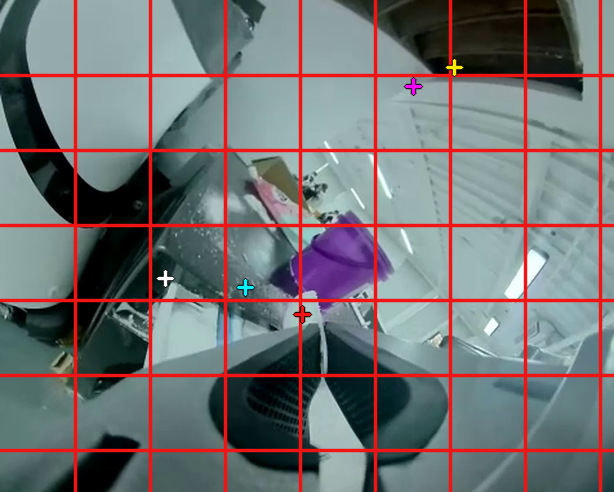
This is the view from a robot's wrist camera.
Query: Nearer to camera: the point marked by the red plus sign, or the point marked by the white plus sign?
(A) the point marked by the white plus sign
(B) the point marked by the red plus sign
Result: (B)
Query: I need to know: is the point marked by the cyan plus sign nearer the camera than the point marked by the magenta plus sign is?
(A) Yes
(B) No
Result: (A)
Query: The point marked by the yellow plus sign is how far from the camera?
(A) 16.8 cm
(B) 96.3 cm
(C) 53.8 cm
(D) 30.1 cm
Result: (B)
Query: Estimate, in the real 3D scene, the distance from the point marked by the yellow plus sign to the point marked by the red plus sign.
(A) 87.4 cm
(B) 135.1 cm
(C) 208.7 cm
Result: (C)
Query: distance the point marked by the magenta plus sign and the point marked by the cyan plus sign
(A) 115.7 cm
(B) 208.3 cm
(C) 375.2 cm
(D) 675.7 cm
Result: (B)
